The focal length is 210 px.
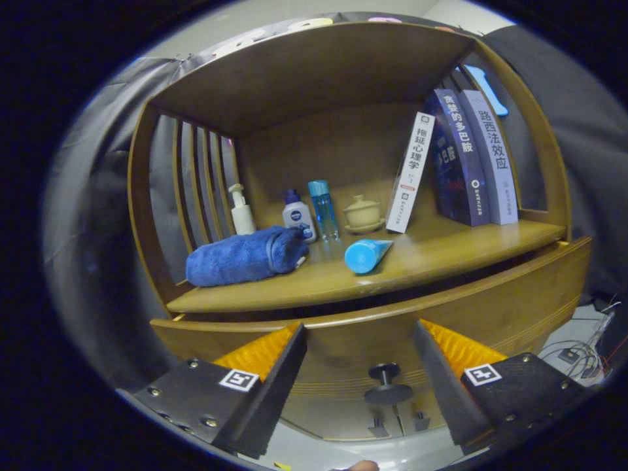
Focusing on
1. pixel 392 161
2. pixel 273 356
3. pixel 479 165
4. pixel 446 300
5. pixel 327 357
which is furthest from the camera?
pixel 392 161

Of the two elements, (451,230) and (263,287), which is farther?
(451,230)

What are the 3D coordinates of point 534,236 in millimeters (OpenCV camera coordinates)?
(238, -3, 142)

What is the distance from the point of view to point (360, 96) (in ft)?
1.313

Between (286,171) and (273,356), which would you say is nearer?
(273,356)

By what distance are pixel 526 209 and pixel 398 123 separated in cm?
39.3

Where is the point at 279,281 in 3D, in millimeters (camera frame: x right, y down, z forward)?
(-42, 62, 249)

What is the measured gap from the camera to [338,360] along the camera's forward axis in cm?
14.3

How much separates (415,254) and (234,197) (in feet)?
1.315

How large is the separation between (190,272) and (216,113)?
366 mm

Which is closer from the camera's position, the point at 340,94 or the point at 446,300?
the point at 446,300

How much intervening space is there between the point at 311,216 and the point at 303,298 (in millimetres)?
308

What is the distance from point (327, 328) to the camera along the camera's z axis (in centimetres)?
13.9

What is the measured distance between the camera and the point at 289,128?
0.498m

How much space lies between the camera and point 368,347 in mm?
136

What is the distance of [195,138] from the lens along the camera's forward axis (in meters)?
0.355

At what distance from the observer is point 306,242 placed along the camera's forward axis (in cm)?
47.0

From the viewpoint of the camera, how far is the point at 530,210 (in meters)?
0.187

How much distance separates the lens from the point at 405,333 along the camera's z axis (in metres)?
0.130

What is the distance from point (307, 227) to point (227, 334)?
0.273m

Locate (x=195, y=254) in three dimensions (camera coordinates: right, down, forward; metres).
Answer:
(-0.181, 0.030, 0.289)

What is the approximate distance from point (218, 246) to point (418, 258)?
0.866ft

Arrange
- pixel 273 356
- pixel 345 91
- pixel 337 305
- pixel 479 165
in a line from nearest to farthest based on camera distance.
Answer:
1. pixel 273 356
2. pixel 337 305
3. pixel 479 165
4. pixel 345 91
